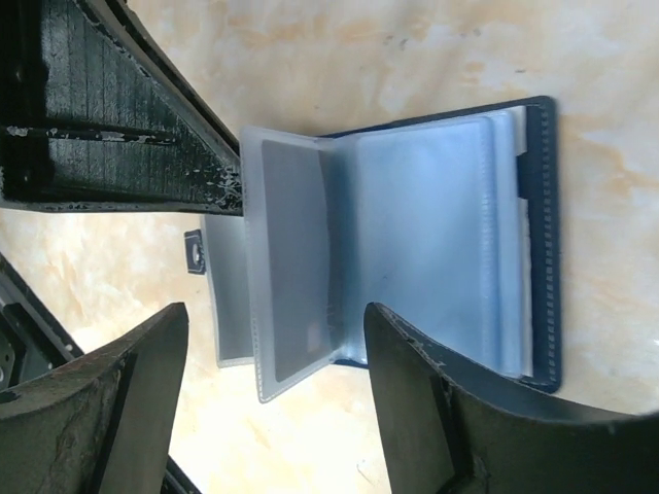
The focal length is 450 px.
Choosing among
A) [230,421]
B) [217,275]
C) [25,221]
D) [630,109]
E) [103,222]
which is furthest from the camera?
[25,221]

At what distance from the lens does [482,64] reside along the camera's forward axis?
6.69 inches

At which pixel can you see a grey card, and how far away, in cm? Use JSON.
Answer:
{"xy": [296, 247], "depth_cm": 16.8}

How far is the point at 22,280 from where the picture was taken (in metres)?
0.349

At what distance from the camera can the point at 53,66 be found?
11.8 cm

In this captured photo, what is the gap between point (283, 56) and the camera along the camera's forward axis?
21.0 centimetres

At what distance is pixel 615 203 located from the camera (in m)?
0.154

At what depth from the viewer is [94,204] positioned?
13.2 cm

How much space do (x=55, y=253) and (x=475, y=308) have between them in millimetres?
301

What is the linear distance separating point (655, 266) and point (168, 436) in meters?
0.158

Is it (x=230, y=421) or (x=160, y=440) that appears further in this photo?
(x=230, y=421)

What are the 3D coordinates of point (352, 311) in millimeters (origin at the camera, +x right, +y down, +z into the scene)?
(9, 28, 193)

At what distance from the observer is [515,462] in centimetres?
5.6

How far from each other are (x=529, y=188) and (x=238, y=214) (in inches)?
4.05

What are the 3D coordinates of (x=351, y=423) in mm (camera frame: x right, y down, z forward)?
(10, 82, 207)

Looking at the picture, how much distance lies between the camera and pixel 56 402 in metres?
0.065

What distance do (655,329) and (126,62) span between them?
0.183 meters

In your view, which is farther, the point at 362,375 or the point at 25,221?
the point at 25,221
